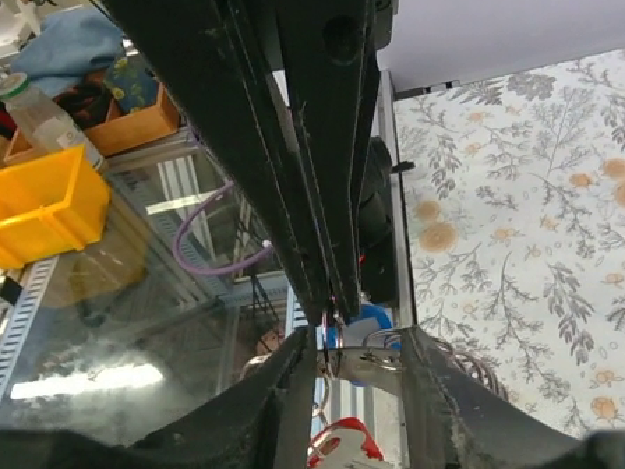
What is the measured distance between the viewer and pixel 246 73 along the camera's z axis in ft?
0.364

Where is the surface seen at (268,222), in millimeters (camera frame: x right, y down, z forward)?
(-10, -3, 132)

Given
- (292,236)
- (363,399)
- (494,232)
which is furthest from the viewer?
(494,232)

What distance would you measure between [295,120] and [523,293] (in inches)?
16.93

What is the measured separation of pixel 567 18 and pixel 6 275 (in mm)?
805

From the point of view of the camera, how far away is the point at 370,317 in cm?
16.2

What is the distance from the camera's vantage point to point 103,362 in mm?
610

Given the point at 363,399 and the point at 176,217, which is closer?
the point at 363,399

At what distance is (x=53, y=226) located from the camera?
702 millimetres

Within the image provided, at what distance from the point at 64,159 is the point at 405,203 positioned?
0.461 metres

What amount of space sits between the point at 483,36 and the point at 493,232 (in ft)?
1.087

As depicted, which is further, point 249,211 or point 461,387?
point 249,211

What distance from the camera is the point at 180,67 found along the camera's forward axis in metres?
0.108

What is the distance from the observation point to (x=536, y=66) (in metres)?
0.765

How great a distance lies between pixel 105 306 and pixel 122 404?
0.144 m

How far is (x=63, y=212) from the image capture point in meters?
0.693

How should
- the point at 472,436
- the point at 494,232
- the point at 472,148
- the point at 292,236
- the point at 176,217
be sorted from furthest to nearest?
the point at 176,217
the point at 472,148
the point at 494,232
the point at 292,236
the point at 472,436

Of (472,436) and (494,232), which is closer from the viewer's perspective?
(472,436)

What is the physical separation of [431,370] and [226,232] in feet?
1.958

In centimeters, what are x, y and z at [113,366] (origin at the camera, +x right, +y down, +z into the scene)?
(-21.4, 14.3, 60.1)

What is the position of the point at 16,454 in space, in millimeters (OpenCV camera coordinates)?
(-18, 14, 35)

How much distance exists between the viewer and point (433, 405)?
0.291 feet

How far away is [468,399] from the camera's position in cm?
8.8
